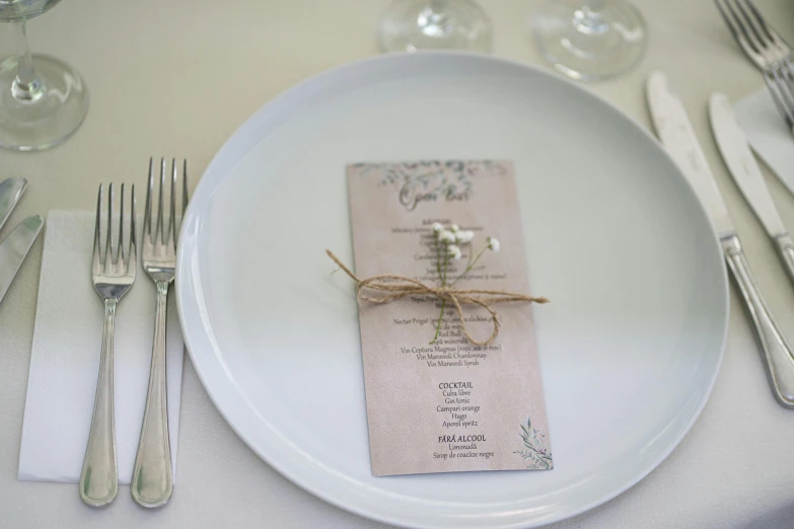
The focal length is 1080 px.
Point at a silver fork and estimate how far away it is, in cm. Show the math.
Location: (157, 413)
Edge pixels: (151, 505), (163, 158)
Size in pixels = √((163 − 151)² + (505 − 158)²) = 347 px
True size ≈ 18.9 cm
Depth = focal length × true size / size in pixels = 1080 × 18.9 / 347 = 58.8 cm
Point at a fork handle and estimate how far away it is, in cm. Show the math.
Location: (154, 423)
Edge pixels: (150, 506), (162, 281)
Size in pixels = √((162 − 150)² + (506 − 281)²) = 225 px
True size ≈ 12.2 cm
Depth = focal length × true size / size in pixels = 1080 × 12.2 / 225 = 58.6 cm
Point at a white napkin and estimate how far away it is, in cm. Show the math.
Location: (81, 359)
Edge pixels: (77, 480), (91, 213)
Size in pixels = √((91 − 77)² + (480 − 213)²) = 267 px
True size ≈ 15.0 cm
Depth = focal length × true size / size in pixels = 1080 × 15.0 / 267 = 60.7 cm
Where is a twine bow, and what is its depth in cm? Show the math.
Location: (449, 294)
Edge pixels: (326, 251), (547, 302)
Size in pixels = √((547 − 326)² + (302 − 251)²) = 227 px
True size ≈ 13.3 cm
Depth = focal length × true size / size in pixels = 1080 × 13.3 / 227 = 63.3 cm
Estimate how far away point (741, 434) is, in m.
0.63
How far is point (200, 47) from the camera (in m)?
0.71
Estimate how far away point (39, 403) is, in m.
0.59
